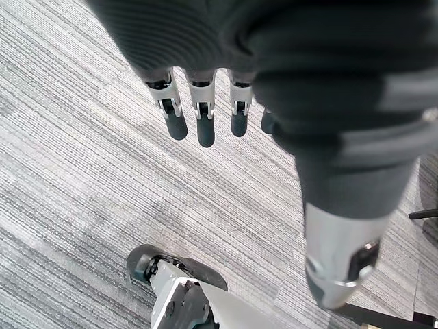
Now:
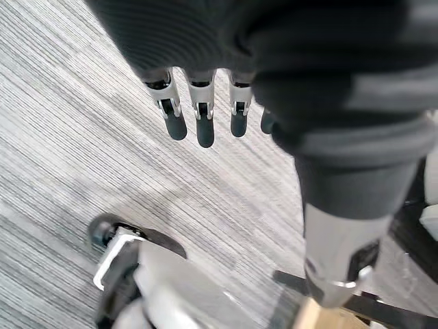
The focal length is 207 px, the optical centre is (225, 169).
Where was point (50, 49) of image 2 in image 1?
[80, 83]
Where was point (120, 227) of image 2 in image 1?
[161, 261]
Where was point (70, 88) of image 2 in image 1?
[102, 121]
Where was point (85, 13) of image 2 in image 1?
[110, 46]
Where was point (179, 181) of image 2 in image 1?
[212, 205]
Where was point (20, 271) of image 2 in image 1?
[62, 312]
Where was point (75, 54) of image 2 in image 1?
[104, 86]
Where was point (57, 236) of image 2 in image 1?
[97, 272]
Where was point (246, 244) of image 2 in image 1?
[286, 268]
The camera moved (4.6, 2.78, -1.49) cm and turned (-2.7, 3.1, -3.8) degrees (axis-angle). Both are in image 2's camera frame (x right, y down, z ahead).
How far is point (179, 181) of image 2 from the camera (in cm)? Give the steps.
In image 1: (212, 205)
Lens distortion: small
Corrected for the turn = (212, 205) rotated by (2.7, -3.1, 3.8) degrees = (199, 194)
Shift in x = 199 - 179 = 20 px
Pixels from centre = 199 - 225 = -26 px
Depth = (focal length · move right - pixels from centre · move ahead) / shift = (207 · 4.6 - (-26) · (-1.49)) / 20 = (952.2 - 38.74) / 20 = 913.46 / 20 = 45.7 cm
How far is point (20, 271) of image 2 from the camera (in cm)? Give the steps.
In image 1: (62, 312)
Lens distortion: small
Corrected for the turn = (62, 312) rotated by (2.7, -3.1, 3.8) degrees = (39, 293)
Shift in y = 293 - 271 = 22 px
Pixels from centre = 293 - 169 = 124 px
Depth = (focal length · move down - pixels from centre · move ahead) / shift = (207 · 2.78 - 124 · (-1.49)) / 22 = (575.46 - (-184.76)) / 22 = 760.22 / 22 = 34.6 cm
